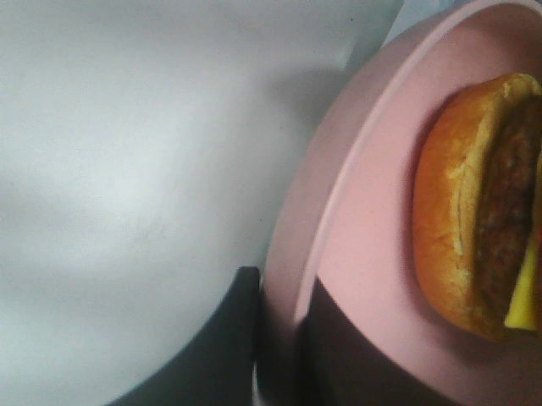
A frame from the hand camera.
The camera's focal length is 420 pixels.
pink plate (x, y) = (372, 229)
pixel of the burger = (474, 211)
